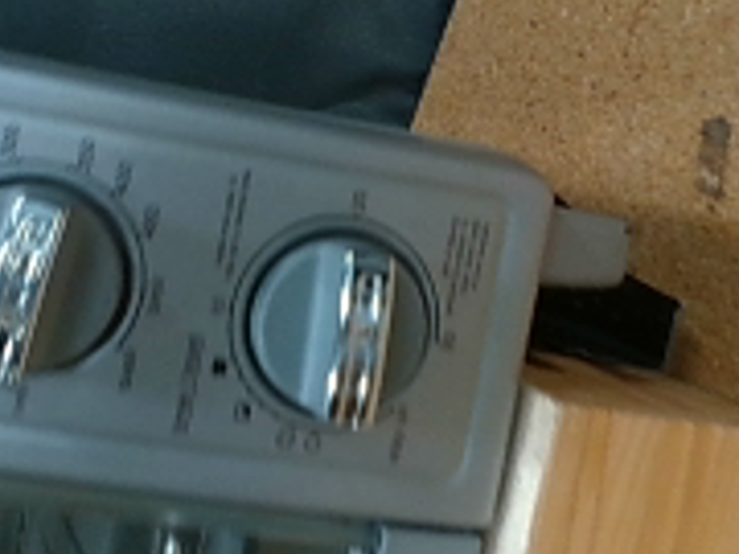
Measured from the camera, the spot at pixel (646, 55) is 0.377 metres away.
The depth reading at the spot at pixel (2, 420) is 0.242 metres.
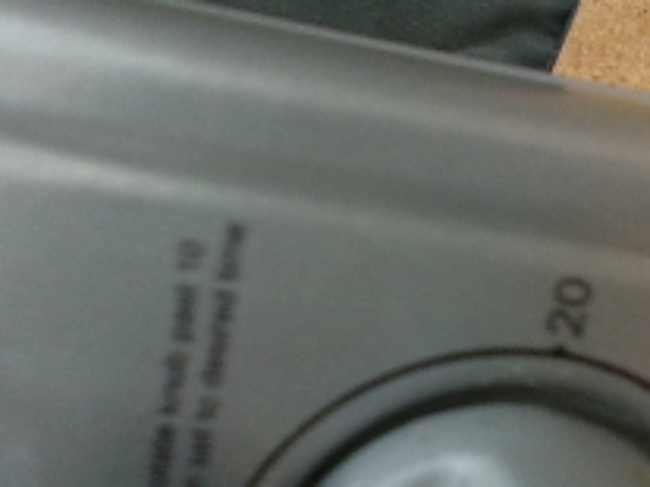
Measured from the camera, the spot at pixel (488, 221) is 0.064 metres away.
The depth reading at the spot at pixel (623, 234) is 0.065 metres.
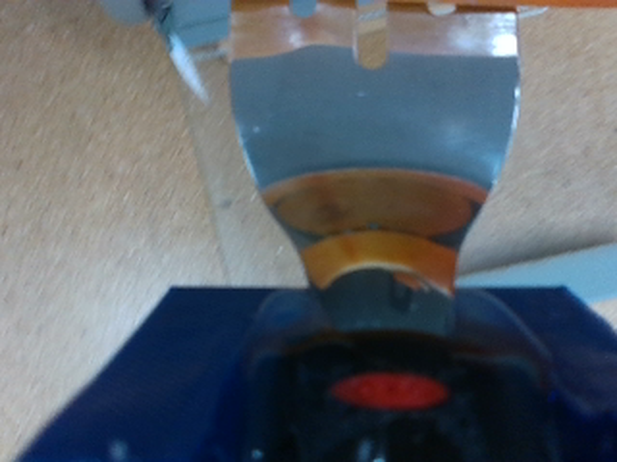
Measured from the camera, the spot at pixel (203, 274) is 0.319 metres away.
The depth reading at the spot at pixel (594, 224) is 0.312 metres.
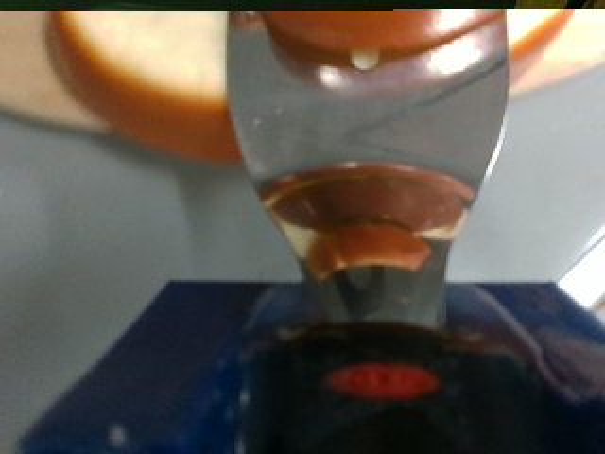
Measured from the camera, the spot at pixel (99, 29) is 0.094 metres away.
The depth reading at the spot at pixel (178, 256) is 0.118 metres.
